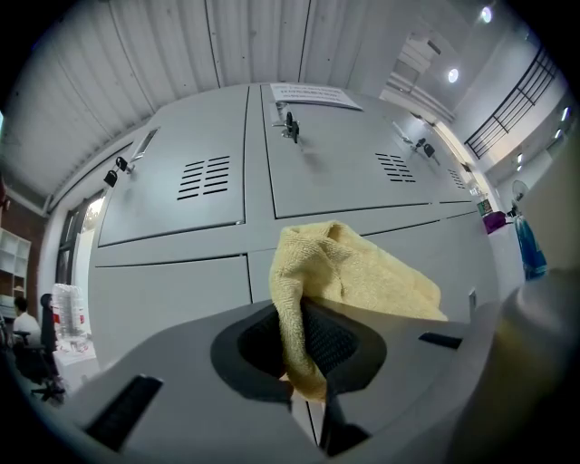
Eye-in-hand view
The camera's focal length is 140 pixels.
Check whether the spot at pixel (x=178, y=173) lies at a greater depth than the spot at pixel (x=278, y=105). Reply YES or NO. NO.
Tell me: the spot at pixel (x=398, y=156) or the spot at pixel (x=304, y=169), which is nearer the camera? spot at pixel (x=304, y=169)
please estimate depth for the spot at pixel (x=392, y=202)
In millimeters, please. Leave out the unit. 157
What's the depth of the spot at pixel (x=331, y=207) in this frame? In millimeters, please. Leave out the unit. 145
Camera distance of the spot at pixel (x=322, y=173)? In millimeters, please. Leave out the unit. 160
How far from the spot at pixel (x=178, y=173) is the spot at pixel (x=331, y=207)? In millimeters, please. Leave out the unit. 200
